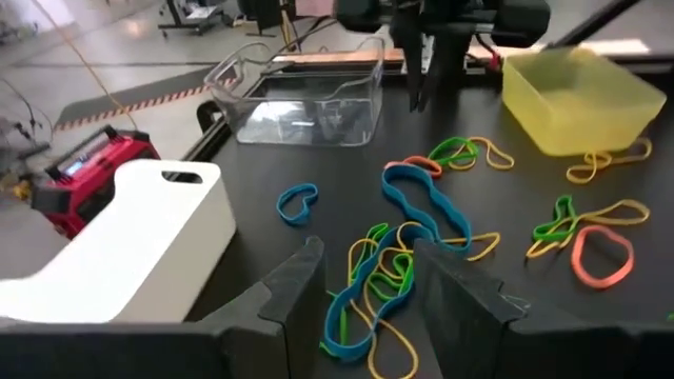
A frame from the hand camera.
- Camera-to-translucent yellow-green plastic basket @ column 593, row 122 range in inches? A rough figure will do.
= 16
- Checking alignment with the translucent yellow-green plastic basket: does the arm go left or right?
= right
